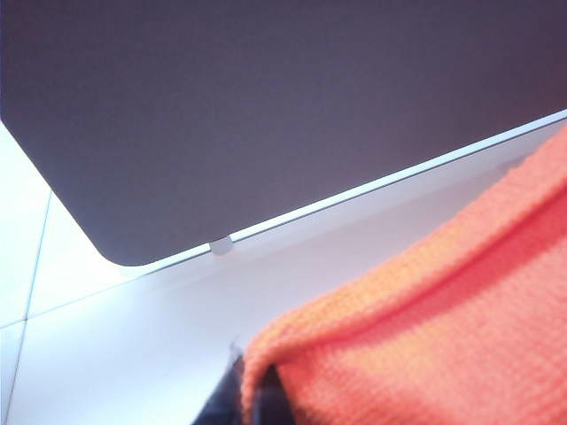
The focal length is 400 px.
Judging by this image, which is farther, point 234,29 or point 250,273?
point 250,273

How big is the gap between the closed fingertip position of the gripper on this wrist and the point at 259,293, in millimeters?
274

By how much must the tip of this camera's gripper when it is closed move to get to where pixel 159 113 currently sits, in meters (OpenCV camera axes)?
(-0.090, -0.113, 0.207)

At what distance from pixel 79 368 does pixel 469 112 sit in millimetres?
430

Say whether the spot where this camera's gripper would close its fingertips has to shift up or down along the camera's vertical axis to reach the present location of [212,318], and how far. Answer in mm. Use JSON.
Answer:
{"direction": "down", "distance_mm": 55}

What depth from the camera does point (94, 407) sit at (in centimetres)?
31.3

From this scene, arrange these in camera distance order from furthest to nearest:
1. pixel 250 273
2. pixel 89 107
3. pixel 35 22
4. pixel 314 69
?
pixel 250 273, pixel 314 69, pixel 89 107, pixel 35 22

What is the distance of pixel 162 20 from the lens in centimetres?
26.6

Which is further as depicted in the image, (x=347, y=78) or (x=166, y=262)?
(x=166, y=262)

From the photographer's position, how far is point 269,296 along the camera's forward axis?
36.2 centimetres

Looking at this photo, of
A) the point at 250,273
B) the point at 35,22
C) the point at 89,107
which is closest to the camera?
the point at 35,22

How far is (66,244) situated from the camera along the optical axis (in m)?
0.467

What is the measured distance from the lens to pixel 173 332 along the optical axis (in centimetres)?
35.2

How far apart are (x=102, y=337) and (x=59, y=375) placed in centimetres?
4.2

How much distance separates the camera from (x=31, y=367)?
351 millimetres

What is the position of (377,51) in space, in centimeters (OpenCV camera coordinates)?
(7.1, -13.2, 32.9)

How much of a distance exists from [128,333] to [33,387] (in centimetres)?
8.4

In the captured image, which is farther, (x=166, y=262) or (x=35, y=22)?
(x=166, y=262)

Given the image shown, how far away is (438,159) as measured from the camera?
448 millimetres

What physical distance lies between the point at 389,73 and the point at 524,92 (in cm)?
16.6

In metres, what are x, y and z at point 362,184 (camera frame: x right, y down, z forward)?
(0.075, -0.030, 0.419)

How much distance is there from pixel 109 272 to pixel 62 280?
5.1 centimetres

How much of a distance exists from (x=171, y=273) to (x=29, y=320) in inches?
5.54

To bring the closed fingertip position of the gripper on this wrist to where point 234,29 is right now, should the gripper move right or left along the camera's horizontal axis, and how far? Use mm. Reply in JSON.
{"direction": "left", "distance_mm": 31}

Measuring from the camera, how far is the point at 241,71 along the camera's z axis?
11.94 inches

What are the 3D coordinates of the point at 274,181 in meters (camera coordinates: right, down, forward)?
(-0.016, -0.031, 0.376)

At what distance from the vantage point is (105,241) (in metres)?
0.355
